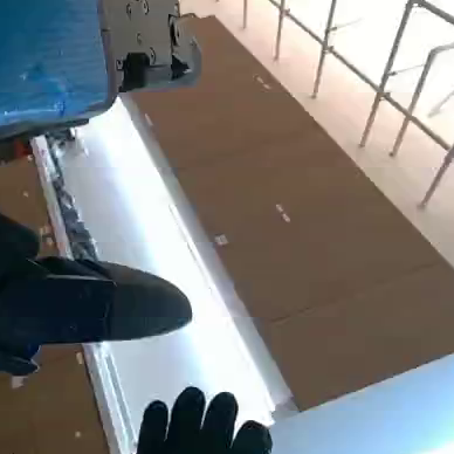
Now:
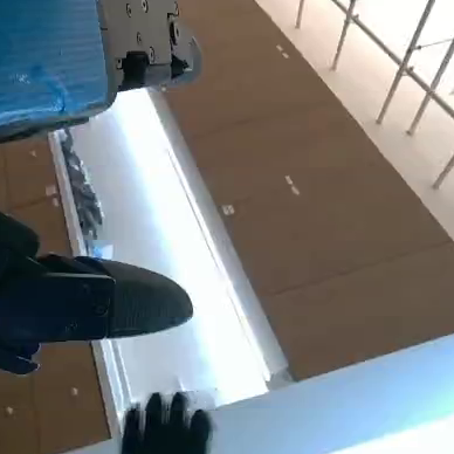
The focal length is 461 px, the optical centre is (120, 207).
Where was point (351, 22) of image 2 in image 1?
[327, 53]
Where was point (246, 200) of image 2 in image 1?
[238, 228]
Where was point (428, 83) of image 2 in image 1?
[406, 107]
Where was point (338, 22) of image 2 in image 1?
[315, 53]
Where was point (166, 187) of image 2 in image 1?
[159, 221]
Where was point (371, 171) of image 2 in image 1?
[358, 194]
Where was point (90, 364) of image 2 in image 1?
[92, 405]
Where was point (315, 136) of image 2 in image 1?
[301, 163]
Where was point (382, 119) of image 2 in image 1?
[364, 143]
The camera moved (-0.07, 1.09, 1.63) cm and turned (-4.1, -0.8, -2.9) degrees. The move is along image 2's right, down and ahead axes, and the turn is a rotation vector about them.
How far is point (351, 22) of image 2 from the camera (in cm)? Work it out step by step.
Match in image 1: (327, 53)
Lens distortion: small
With the camera's turn undone = (327, 53) rotated by (4.1, 0.8, 2.9) degrees = (349, 26)
Disparity in y = 26 - 22 = 4 px, too small to triangulate
Depth by eye ≈ 288.3 cm
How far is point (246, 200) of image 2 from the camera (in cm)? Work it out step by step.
Match in image 1: (238, 228)
Lens distortion: small
With the camera's turn undone = (238, 228) rotated by (4.1, 0.8, 2.9) degrees = (244, 201)
Disparity in x = 244 - 246 = -2 px, too small to triangulate
Depth by eye ≈ 207.1 cm
